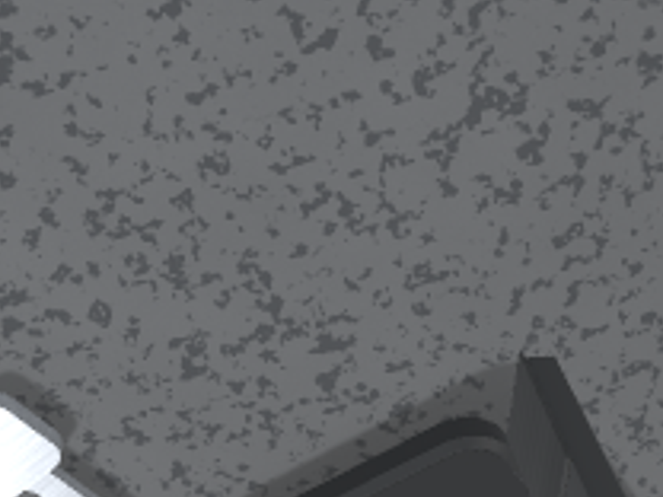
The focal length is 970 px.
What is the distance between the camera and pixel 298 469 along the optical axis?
207 mm

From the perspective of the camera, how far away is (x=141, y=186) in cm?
16.6

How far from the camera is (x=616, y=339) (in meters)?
0.20

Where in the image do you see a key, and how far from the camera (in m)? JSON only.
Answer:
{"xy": [27, 463], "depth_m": 0.192}

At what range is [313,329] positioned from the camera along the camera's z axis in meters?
0.19

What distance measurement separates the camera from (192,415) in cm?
19.6
